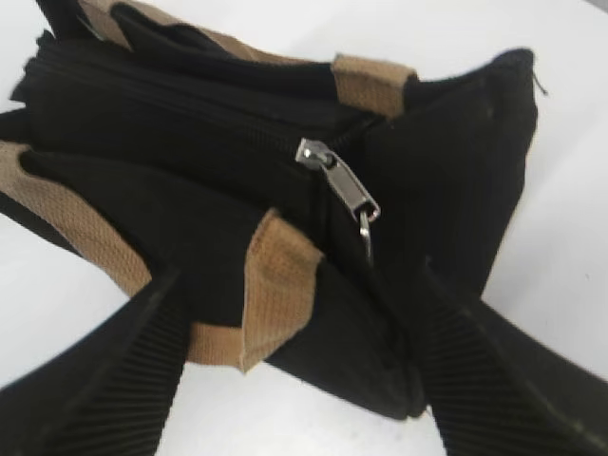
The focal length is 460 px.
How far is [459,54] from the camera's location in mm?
351

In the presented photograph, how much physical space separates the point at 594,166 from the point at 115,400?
0.316 meters

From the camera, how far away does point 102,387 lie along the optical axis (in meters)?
0.072

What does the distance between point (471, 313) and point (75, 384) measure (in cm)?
7.2

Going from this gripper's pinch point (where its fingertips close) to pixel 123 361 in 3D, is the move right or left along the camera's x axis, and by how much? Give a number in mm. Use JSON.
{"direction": "left", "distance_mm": 30}

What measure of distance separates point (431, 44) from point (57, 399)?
357mm

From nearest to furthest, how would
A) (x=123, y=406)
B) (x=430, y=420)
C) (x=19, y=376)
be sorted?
(x=123, y=406) → (x=430, y=420) → (x=19, y=376)

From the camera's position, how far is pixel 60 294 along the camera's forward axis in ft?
1.225

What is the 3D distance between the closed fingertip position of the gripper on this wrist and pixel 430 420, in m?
0.200

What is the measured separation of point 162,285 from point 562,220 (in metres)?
0.270

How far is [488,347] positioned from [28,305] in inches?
15.52

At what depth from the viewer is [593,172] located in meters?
0.299

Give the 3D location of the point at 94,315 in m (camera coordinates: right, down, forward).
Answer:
(-0.162, 0.081, 0.360)

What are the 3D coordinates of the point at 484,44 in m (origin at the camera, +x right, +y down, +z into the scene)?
(0.133, -0.124, 0.349)

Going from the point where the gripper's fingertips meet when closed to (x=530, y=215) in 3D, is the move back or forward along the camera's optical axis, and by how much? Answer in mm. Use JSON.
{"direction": "forward", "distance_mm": 179}

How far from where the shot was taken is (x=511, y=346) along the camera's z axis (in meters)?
0.082

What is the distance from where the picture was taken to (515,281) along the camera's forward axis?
0.289m

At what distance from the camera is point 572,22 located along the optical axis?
337 mm

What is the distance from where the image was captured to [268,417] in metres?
0.304

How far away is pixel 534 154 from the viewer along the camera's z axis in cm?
31.2

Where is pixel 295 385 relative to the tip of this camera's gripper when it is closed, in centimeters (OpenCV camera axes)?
(-0.6, 8.9, 18.5)

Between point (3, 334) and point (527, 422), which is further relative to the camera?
point (3, 334)

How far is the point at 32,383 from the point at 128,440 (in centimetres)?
2.0

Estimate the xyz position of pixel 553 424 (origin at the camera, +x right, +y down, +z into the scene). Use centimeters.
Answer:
(3.2, 2.7, 6.0)

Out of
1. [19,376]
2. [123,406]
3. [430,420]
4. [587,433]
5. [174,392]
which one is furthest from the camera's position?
[19,376]

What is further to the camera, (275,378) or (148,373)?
(275,378)
